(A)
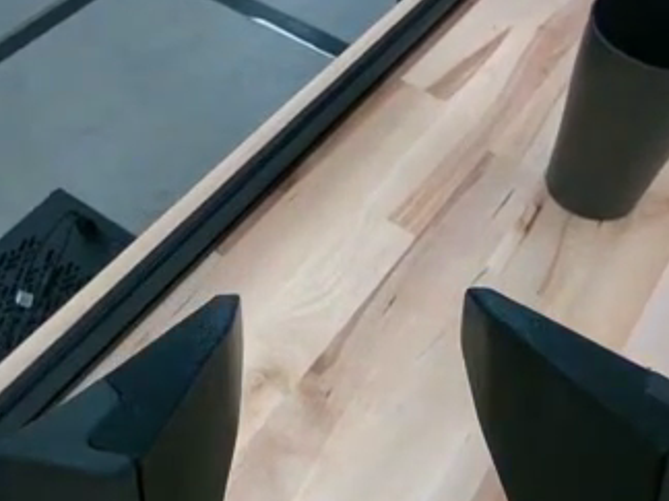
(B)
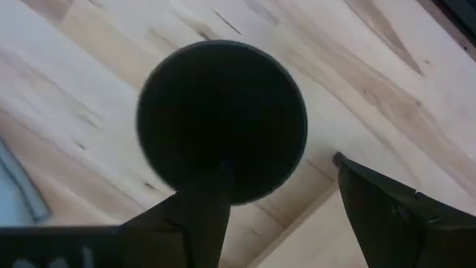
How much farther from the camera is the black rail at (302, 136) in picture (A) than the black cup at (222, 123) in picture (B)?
343 mm

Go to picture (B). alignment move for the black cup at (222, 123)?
28 mm to the left and 14 mm up

